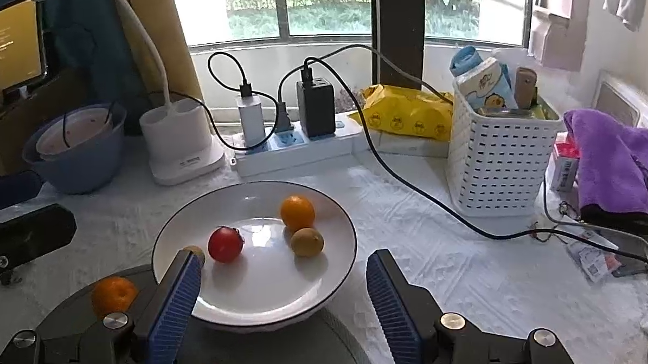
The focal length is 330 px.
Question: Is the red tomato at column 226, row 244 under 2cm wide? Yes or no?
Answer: No

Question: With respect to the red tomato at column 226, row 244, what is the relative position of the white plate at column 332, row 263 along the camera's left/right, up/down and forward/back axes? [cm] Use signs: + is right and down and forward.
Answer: [9, 1, -1]

